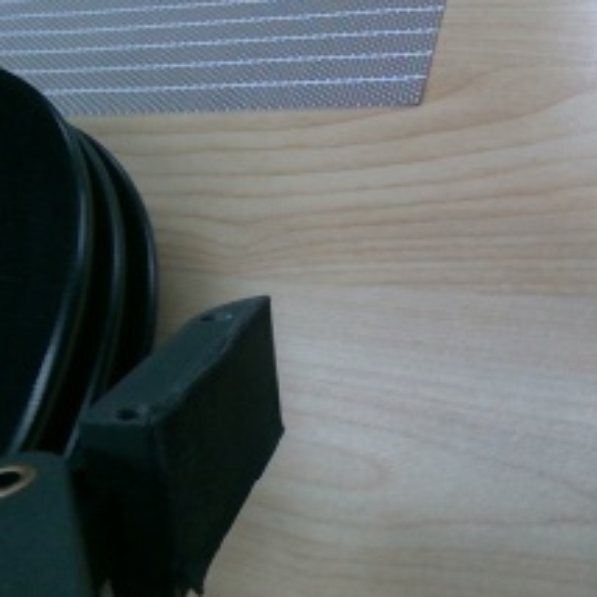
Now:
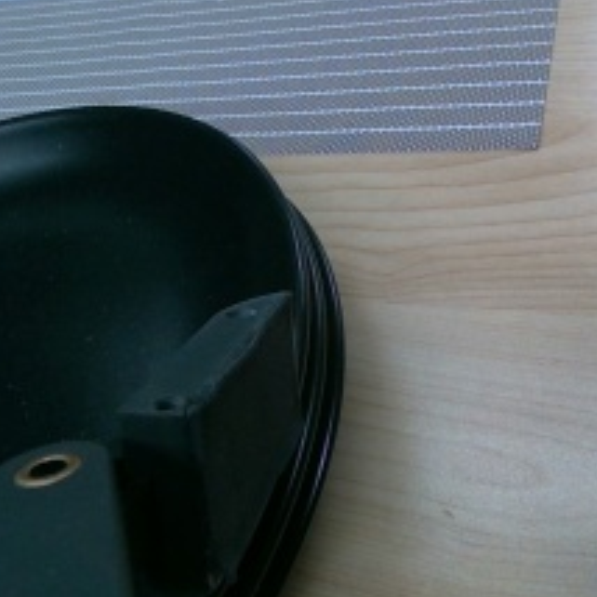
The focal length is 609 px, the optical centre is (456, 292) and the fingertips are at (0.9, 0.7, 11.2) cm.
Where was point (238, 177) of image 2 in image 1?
[40, 137]
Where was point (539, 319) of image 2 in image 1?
[401, 296]
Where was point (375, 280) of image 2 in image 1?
[229, 253]
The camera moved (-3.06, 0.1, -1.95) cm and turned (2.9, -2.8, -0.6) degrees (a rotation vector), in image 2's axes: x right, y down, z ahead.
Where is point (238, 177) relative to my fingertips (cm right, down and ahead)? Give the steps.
Same point in image 1: (40, 137)
Lens distortion: small
Without the rotation = (40, 137) rotated by (-2.9, 2.8, 0.6) degrees = (88, 170)
Shift in x = 88 − 238 = -150 px
Pixels from centre = 88 − 456 = -368 px
Depth = (focal length × move right − pixels from centre × move ahead) ÷ shift = (609 × (-3.06) − (-368) × (-1.95)) ÷ (-150) = (-1863.54 − 717.6) ÷ (-150) = -2581.14 ÷ (-150) = 17.2 cm
Right of the camera = (x − centre x) × depth ÷ focal length = (238 − 456) × 17.2 ÷ 609 = -6.2 cm
Down from the camera = (y − centre y) × depth ÷ focal length = (177 − 292) × 17.2 ÷ 609 = -3.2 cm
Offset = (right, down, depth) − fingertips = (-6.2, -3.2, 17.2) − (0.9, 0.7, 11.2) = (-7.1, -3.9, 6.0) cm
Between the fingers? no
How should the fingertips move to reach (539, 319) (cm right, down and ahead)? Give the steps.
Same point in image 1: (401, 296)
Lens distortion: small
Without the rotation = (401, 296) rotated by (-2.9, 2.8, 0.6) degrees = (431, 326)
Shift in x = 431 − 539 = -108 px
Pixels from centre = 431 − 456 = -25 px
Depth = (focal length × move right − pixels from centre × move ahead) ÷ shift = (609 × (-3.06) − (-25) × (-1.95)) ÷ (-108) = (-1863.54 − 48.75) ÷ (-108) = -1912.29 ÷ (-108) = 17.7 cm
Right of the camera = (x − centre x) × depth ÷ focal length = (539 − 456) × 17.7 ÷ 609 = 2.4 cm
Down from the camera = (y − centre y) × depth ÷ focal length = (319 − 292) × 17.7 ÷ 609 = 0.8 cm
Offset = (right, down, depth) − fingertips = (2.4, 0.8, 17.7) − (0.9, 0.7, 11.2) = (1.5, 0.1, 6.5) cm
Between the fingers? no
